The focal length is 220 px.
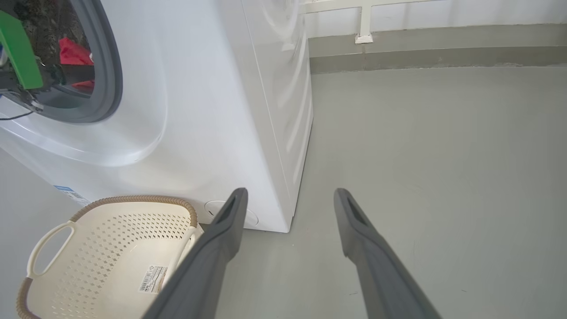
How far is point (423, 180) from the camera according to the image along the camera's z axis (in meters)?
0.47

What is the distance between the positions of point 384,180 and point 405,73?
52.0cm

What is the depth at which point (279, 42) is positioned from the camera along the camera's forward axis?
11.71 inches

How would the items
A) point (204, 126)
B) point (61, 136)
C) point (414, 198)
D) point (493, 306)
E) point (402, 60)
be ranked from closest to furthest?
point (204, 126) < point (493, 306) < point (61, 136) < point (414, 198) < point (402, 60)

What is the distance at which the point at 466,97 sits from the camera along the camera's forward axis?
0.64m

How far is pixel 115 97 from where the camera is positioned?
0.27 m

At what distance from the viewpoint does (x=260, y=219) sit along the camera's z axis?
1.322 ft

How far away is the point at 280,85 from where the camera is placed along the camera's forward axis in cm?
31.4

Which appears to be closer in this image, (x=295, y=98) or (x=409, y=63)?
(x=295, y=98)

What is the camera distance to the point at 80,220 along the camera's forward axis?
1.366ft

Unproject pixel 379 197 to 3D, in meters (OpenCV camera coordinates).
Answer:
(0.211, 0.083, 0.460)

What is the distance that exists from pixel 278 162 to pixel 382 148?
354 millimetres

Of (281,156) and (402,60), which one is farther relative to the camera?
(402,60)

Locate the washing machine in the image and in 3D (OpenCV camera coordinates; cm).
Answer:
(212, 111), at (-7.2, -5.1, 23.1)

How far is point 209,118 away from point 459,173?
0.53 m

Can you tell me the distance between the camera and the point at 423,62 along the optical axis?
0.78m

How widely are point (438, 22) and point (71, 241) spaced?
1.36m

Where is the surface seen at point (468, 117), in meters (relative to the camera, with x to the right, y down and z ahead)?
(0.517, -0.114, 0.577)
